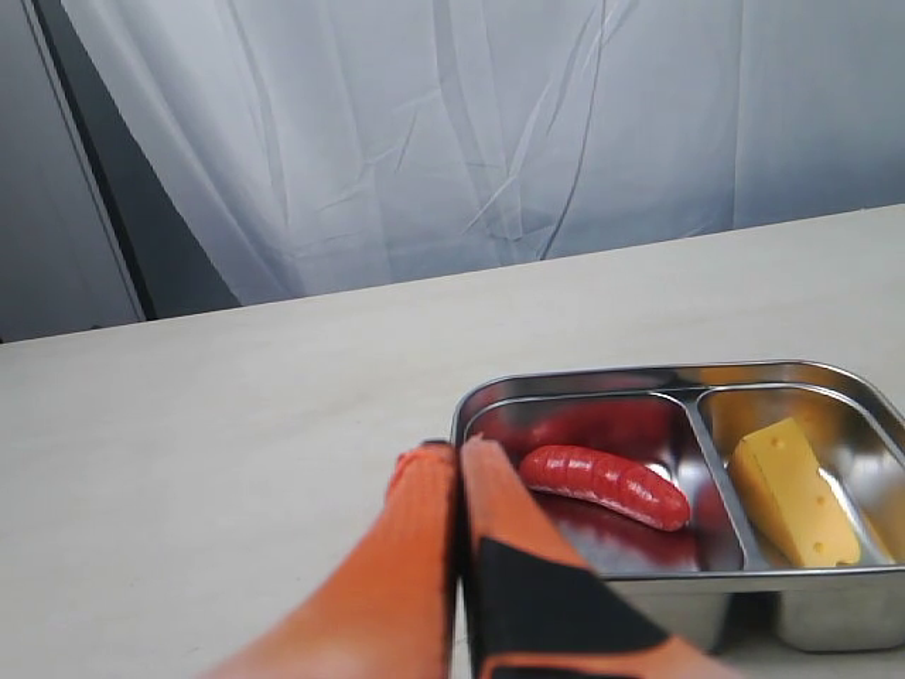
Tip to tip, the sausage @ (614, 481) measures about 9.3 centimeters.
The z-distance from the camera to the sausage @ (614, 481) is 38.2 centimeters.
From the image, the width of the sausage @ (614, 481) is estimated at 2.8 centimeters.
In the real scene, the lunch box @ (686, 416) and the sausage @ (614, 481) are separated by 5.4 centimeters, point to point.
